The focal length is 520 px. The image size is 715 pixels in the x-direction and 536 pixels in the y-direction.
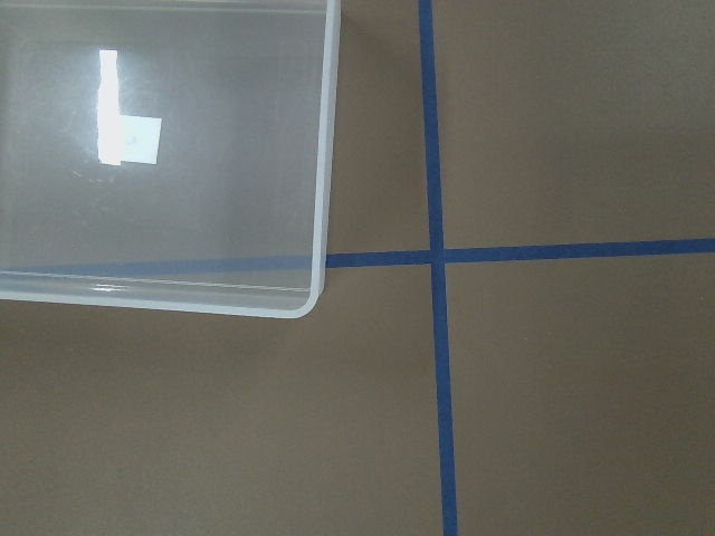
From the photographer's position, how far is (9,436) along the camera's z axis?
0.378 m

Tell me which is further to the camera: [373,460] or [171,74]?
[171,74]

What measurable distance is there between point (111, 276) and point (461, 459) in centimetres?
28.6

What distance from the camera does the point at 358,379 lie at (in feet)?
1.215

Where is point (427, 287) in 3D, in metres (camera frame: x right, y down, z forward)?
(0.050, 0.012, 0.372)

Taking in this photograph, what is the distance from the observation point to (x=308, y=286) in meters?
0.377

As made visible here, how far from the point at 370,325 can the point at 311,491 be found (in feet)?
0.408

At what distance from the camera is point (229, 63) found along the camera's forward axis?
1.276 feet

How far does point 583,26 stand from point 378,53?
151mm

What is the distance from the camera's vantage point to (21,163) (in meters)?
0.391

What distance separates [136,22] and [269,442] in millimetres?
330

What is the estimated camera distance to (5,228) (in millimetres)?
389

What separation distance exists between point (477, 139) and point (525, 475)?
0.241m

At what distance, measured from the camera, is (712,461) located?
1.173ft

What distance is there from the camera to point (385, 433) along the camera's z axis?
0.367 m

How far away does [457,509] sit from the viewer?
362 millimetres

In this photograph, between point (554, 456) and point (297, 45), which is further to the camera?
point (297, 45)

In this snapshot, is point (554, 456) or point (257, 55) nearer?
point (554, 456)

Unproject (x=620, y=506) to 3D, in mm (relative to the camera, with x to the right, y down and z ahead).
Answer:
(182, 163, 358)

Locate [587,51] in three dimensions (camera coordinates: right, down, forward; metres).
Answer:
(0.167, -0.160, 0.377)

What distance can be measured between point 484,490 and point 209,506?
194mm
